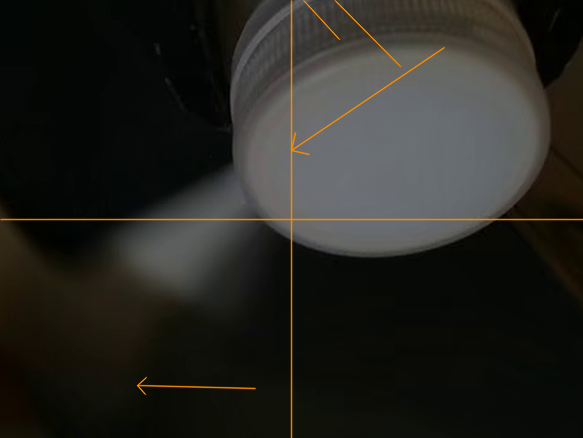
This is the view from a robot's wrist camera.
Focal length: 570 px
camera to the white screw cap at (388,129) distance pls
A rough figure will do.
0.07 m

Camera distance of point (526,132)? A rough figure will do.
0.07 m

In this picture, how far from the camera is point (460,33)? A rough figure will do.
0.06 m

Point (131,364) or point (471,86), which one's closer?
Point (471,86)

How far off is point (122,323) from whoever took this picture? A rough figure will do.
0.89 m

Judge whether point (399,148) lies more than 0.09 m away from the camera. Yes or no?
No

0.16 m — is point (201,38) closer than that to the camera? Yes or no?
Yes

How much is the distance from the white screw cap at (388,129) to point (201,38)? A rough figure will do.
0.03 m

